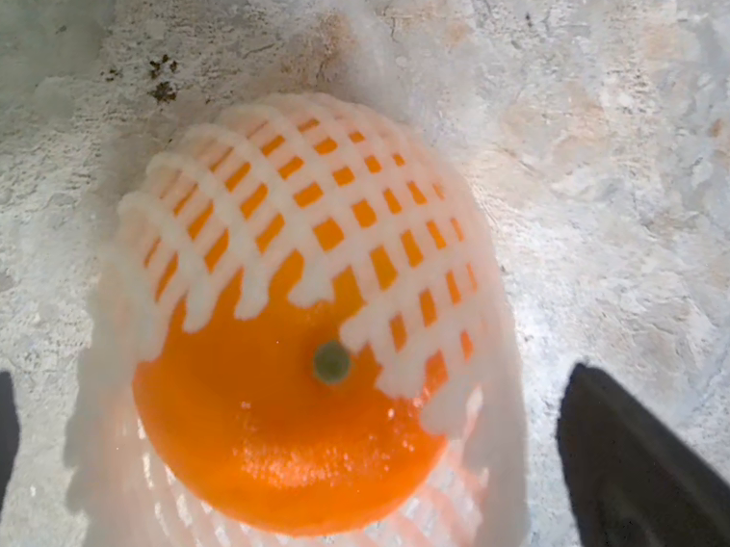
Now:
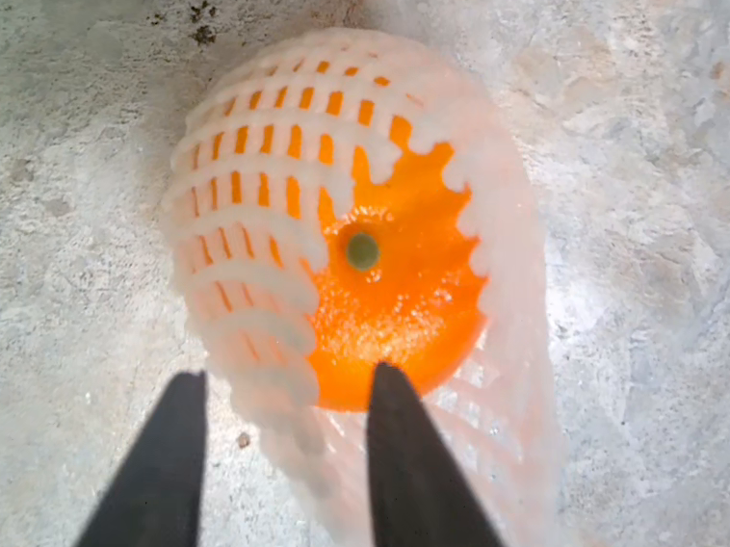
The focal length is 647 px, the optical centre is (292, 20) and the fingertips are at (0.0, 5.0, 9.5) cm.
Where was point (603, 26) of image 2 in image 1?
[595, 81]
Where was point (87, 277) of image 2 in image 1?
[32, 358]
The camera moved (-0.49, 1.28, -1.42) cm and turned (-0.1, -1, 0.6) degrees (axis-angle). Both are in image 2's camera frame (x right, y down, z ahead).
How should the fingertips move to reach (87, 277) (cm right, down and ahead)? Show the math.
Same point in image 1: (32, 358)
Lens distortion: small
Without the rotation = (32, 358) rotated by (0.1, 1, -0.6) degrees = (49, 357)
Disparity in y = 357 - 277 = 80 px
Pixels from centre = 357 - 20 = 337 px
Depth = (focal length * move down - pixels from centre * move ahead) / disparity = (647 * 1.28 - 337 * (-1.42)) / 80 = (828.16 - (-478.54)) / 80 = 1306.7 / 80 = 16.3 cm
Right of the camera ~ -5.2 cm
Down from the camera ~ 6.1 cm
Offset = (right, down, depth) - fingertips = (-5.2, 6.1, 16.3) - (0.0, 5.0, 9.5) = (-5.2, 1.1, 6.8) cm
Is that point where the fingertips would close? no
